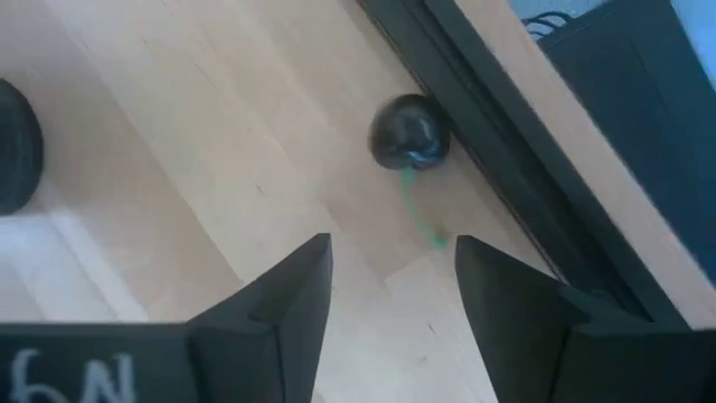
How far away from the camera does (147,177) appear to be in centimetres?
14.4

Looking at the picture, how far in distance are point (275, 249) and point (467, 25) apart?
97mm

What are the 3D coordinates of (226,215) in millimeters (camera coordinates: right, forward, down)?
(-50, 138, 6)

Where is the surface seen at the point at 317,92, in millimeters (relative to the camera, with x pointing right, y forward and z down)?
(-14, 125, -38)

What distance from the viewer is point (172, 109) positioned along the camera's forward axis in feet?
0.454

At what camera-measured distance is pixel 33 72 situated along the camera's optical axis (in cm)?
15.1

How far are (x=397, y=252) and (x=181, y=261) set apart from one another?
0.087 metres

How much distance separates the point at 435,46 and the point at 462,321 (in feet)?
0.292

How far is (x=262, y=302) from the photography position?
6.6 centimetres

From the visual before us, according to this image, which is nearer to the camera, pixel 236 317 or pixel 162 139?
pixel 236 317

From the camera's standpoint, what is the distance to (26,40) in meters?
0.149

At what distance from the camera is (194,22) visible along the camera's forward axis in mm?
132

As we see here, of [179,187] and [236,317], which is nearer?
[236,317]

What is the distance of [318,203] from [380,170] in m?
0.025

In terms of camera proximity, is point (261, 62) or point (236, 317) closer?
point (236, 317)

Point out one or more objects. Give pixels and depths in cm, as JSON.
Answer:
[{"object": "black frame rail", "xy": [505, 146], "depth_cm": 10.3}, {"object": "green stem", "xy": [413, 208], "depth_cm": 12.3}]

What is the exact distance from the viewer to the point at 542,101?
109mm

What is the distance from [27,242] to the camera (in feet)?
0.537
